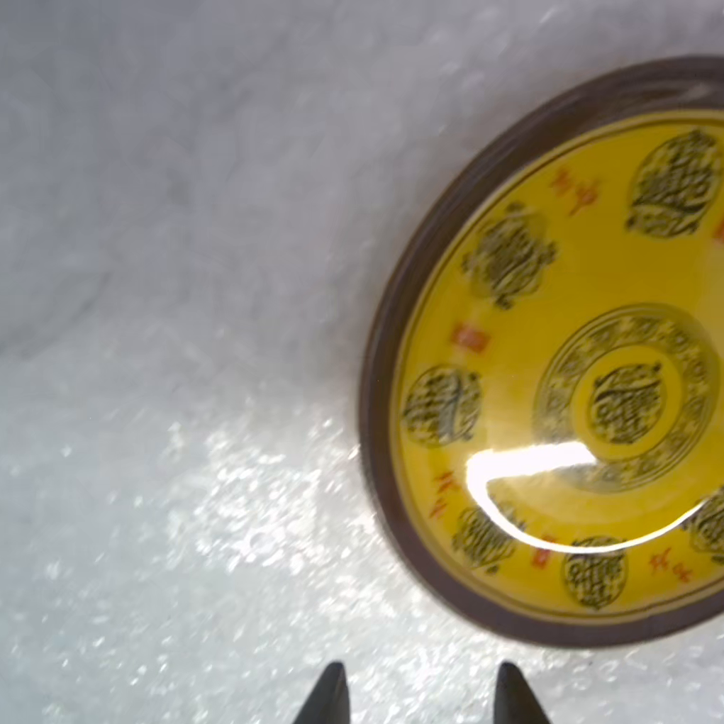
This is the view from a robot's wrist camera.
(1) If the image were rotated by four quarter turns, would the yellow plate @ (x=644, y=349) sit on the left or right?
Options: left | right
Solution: right
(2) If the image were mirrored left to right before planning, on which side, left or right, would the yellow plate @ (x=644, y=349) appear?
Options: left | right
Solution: left
